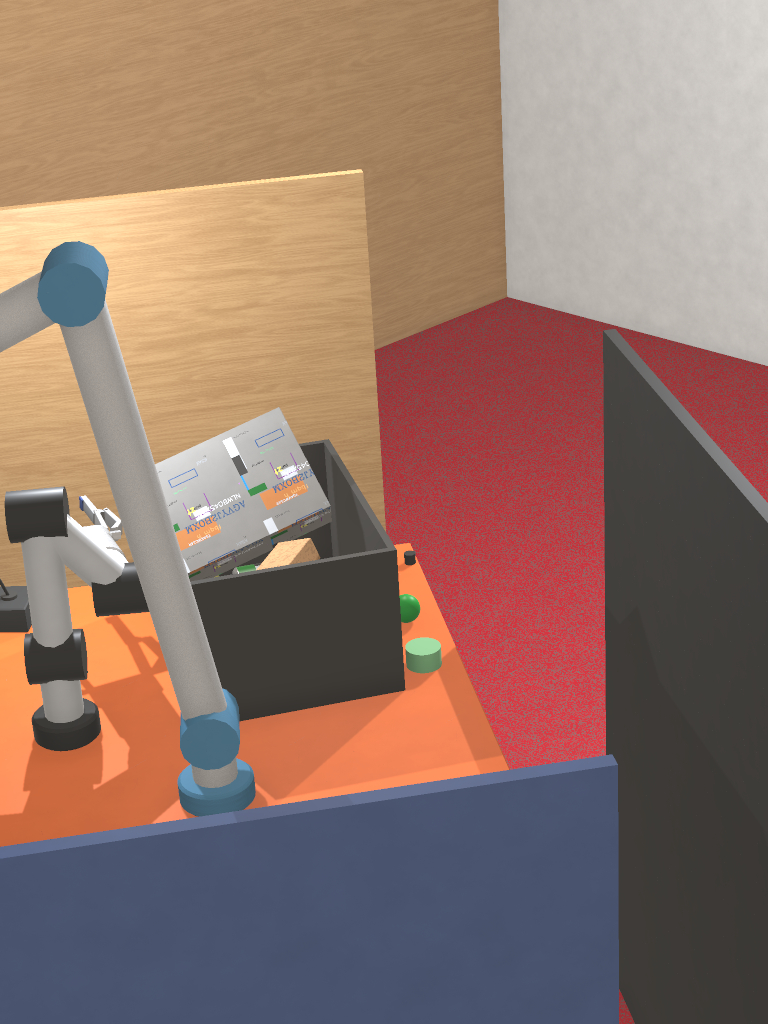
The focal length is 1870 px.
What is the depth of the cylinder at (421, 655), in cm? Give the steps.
True size ~ 4.8 cm
Edge pixels: (406, 656), (440, 654)
Size in the image = sqrt((440 - 406)**2 + (656 - 654)**2) = 34 px
Distance from the camera = focal length * true size / size in the image = 1870 * 4.8 / 34 = 264.0 cm
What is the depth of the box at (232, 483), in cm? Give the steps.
True size ~ 18.1 cm
Edge pixels: (211, 438), (264, 552)
Size in the image = sqrt((264 - 211)**2 + (552 - 438)**2) = 126 px
Distance from the camera = focal length * true size / size in the image = 1870 * 18.1 / 126 = 268.6 cm
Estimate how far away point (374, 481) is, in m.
3.311
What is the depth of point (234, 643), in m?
2.506
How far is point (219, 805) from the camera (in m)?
2.340
